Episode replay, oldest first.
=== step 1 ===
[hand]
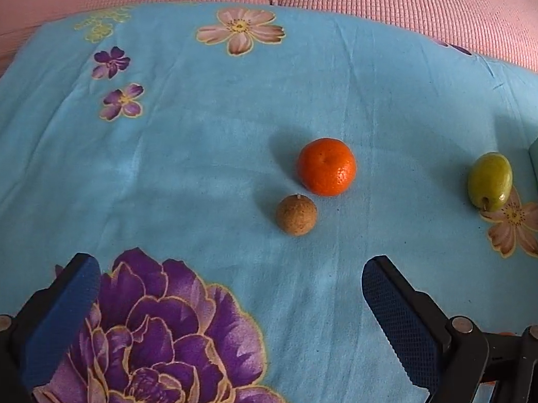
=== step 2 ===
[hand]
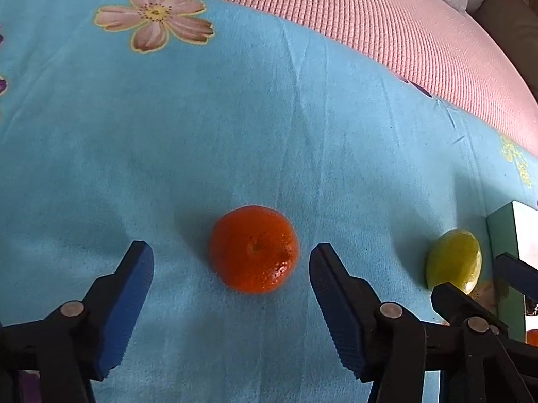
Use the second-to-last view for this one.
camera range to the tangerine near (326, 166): 0.193 m
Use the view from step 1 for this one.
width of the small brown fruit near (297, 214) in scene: 0.026 m
